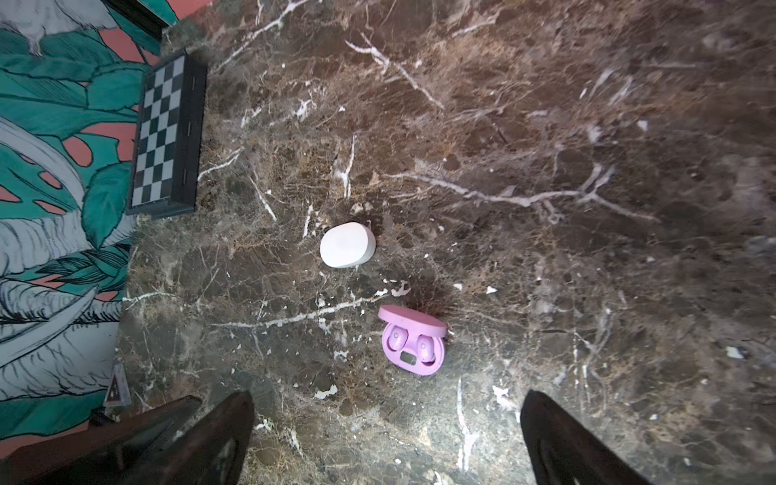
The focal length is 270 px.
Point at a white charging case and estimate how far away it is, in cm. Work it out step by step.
Pixel: (348, 239)
Edges: (341, 225), (353, 266)
Size in the image = √((353 − 341)² + (266 − 225)²) = 43 px
True size ≈ 4.2 cm
Distance = focal length × true size / size in the image = 270 × 4.2 / 43 = 26.4 cm
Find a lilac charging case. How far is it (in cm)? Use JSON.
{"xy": [410, 324], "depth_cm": 21.3}
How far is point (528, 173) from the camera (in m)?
0.238
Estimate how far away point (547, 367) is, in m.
0.216
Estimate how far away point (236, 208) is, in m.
0.398
